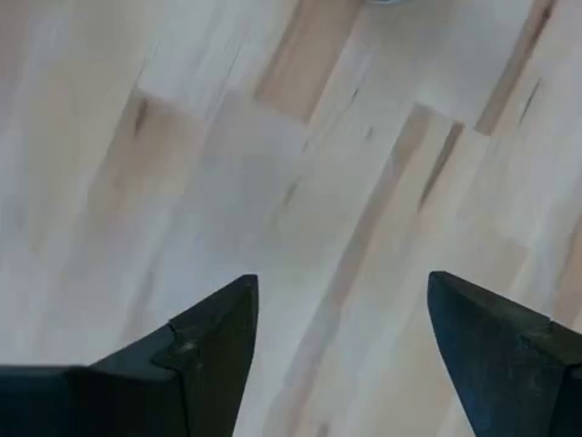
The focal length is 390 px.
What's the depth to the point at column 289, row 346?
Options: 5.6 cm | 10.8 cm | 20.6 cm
20.6 cm
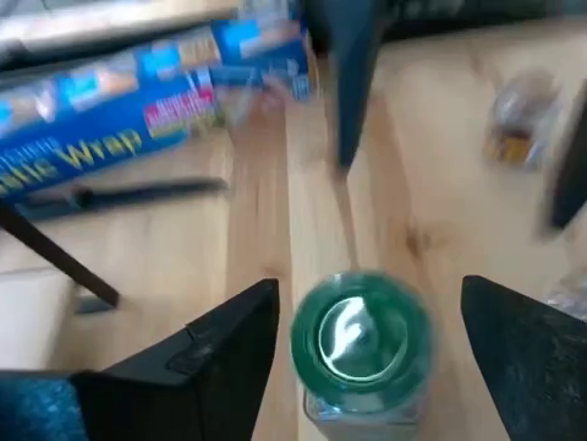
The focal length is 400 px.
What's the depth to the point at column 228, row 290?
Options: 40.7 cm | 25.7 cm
25.7 cm
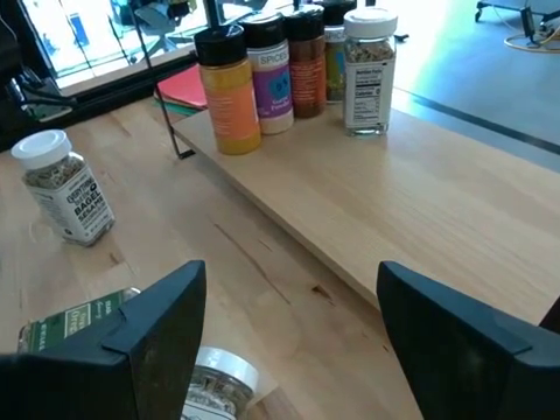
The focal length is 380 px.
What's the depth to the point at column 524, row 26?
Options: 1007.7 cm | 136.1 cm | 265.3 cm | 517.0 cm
265.3 cm
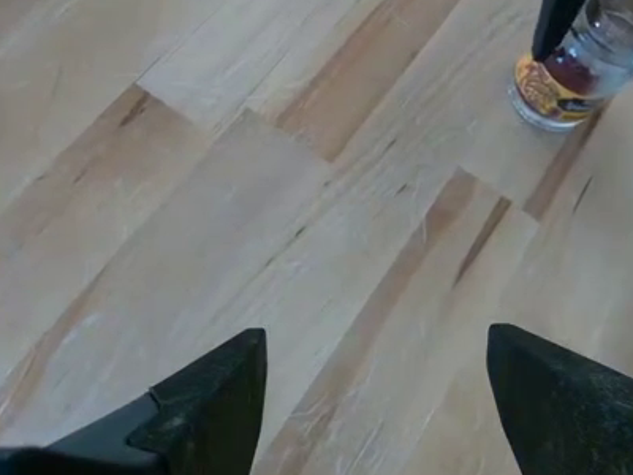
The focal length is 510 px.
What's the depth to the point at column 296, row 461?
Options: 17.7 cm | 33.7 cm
17.7 cm
